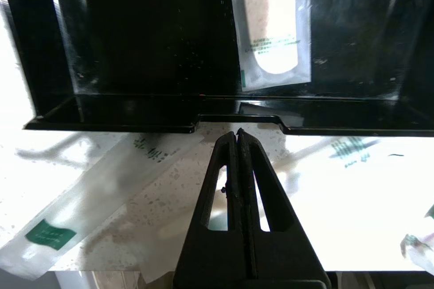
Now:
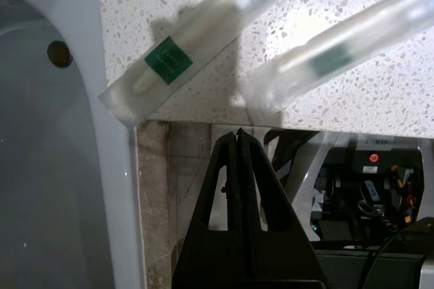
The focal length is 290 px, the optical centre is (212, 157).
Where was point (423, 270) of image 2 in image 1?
out of view
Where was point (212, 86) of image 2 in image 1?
[100, 246]
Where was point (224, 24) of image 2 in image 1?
[99, 202]
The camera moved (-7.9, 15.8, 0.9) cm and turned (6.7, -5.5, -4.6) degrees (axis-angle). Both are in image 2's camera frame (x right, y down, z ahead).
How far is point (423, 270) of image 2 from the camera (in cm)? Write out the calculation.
Same point in image 1: out of view, so can't triangulate
Estimated depth ~ 29.2 cm
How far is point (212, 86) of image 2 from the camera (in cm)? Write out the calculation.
Same point in image 1: (100, 246)
Lens distortion: small
Corrected for the turn = (100, 246) rotated by (-6.7, 5.5, 4.6) degrees = (119, 272)
Parallax in y = 272 - 86 = 186 px
Pixels from centre = 272 - 157 = 115 px
Depth = (focal length * move down - pixels from centre * move ahead) / parallax = (290 * 15.8 - 115 * 0.9) / 186 = (4582 - 103.5) / 186 = 4478.5 / 186 = 24.1 cm
